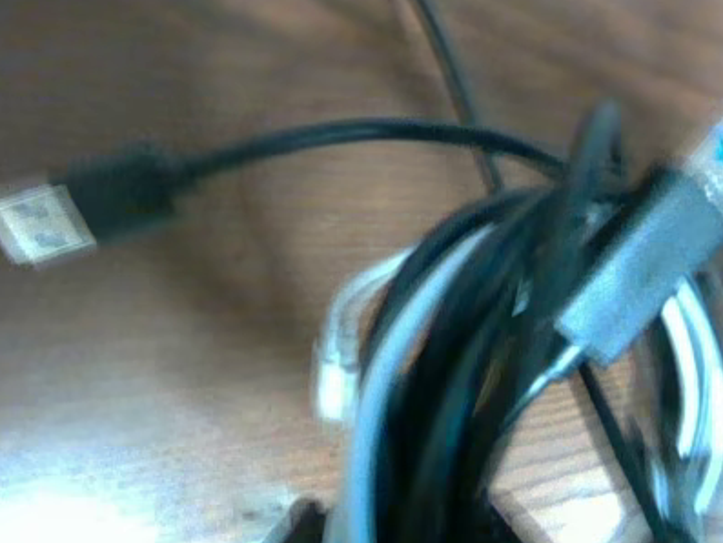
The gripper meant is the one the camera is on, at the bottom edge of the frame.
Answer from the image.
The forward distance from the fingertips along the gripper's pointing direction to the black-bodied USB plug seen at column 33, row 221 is 65 millimeters.
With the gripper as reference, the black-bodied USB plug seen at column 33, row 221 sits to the left.
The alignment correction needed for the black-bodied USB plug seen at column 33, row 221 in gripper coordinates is 86 millimeters to the left and 29 millimeters up.
